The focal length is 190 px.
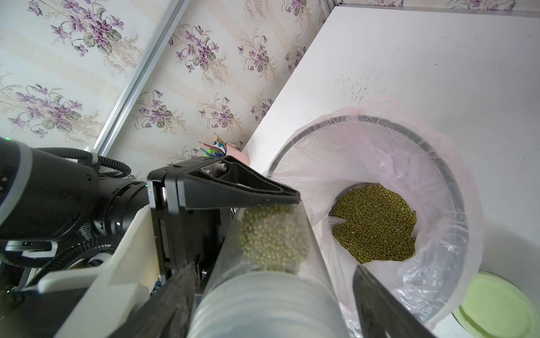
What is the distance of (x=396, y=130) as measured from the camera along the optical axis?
21.0 cm

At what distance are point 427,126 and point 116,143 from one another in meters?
0.697

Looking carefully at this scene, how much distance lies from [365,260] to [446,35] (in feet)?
1.741

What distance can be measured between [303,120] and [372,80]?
0.707 feet

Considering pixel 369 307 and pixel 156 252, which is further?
pixel 156 252

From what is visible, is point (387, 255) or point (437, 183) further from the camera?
point (387, 255)

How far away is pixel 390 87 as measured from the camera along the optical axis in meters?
0.494

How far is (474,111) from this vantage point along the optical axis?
38.6 centimetres

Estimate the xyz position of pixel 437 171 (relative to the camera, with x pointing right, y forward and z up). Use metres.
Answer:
(0.159, 0.181, -0.004)

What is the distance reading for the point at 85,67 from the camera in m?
0.427

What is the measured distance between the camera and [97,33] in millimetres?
414

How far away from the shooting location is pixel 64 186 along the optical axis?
13.1 centimetres

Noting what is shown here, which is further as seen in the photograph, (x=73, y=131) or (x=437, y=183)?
(x=73, y=131)

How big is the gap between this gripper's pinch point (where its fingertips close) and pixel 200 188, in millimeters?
67

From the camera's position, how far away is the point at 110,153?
54.2 centimetres

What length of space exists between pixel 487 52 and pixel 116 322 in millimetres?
675

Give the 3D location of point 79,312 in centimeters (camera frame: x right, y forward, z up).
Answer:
(-7.5, 7.4, -5.3)

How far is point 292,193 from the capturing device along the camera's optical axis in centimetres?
14.1

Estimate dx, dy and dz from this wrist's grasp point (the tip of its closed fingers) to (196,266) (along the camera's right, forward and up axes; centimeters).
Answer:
(-5.8, 5.0, -2.0)

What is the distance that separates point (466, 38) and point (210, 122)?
0.716 metres

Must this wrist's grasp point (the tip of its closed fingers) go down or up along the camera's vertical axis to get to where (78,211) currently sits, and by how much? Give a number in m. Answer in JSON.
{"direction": "up", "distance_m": 0.020}

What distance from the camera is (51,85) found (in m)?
0.410

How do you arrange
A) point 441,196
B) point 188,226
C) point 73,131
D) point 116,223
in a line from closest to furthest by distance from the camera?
point 188,226 < point 116,223 < point 441,196 < point 73,131

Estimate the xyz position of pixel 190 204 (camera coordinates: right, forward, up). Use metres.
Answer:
(-0.054, 0.126, -0.023)

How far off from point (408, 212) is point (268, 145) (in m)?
0.446

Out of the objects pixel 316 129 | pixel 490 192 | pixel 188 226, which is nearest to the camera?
pixel 188 226

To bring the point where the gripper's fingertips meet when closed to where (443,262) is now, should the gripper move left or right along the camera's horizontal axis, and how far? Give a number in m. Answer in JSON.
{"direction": "right", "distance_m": 0.144}
